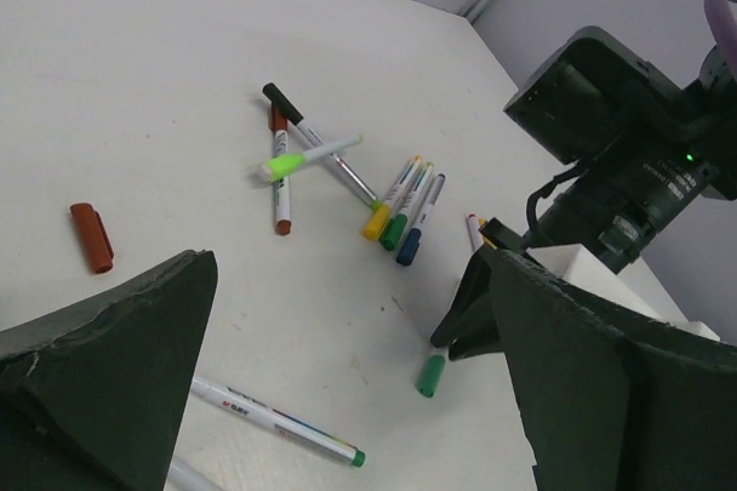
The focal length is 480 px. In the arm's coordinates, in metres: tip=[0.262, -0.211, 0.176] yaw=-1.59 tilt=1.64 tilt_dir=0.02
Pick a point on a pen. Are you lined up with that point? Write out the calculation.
Pen: pixel (218, 394)
Where the gripper would land if lowered straight down: (192, 415)
Gap right in the image ≈ 0.011 m
Gap up in the image ≈ 0.011 m
Image right, in the arm's axes = (cos(yaw), sin(yaw)) = (cos(-1.59), sin(-1.59)) = (-0.019, -1.000)
Image up, in the arm's axes = (-sin(yaw), cos(yaw)) = (1.000, -0.019)
Move = gap right × image right + gap up × image up = 0.011 × (-0.019, -1.000) + 0.011 × (1.000, -0.019) = (0.011, -0.011) m
New position = tip + move = (0.262, -0.211) + (0.011, -0.011) = (0.273, -0.222) m
Length of the move = √(0.011² + (-0.011)²) = 0.016 m
Lined up (within 0.02 m)? 0.016 < 0.02, so yes
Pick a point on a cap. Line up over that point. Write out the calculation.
Cap: pixel (410, 247)
Where the gripper would land if lowered straight down: (192, 415)
Gap right in the image ≈ 0.143 m
Gap up in the image ≈ 0.161 m
Image right, in the arm's axes = (cos(yaw), sin(yaw)) = (cos(-1.59), sin(-1.59)) = (-0.019, -1.000)
Image up, in the arm's axes = (-sin(yaw), cos(yaw)) = (1.000, -0.019)
Move = gap right × image right + gap up × image up = 0.143 × (-0.019, -1.000) + 0.161 × (1.000, -0.019) = (0.158, -0.146) m
New position = tip + move = (0.262, -0.211) + (0.158, -0.146) = (0.420, -0.357) m
Length of the move = √(0.158² + (-0.146)²) = 0.215 m
Lined up before the move (within 0.02 m)? 0.215 ≥ 0.02, so no
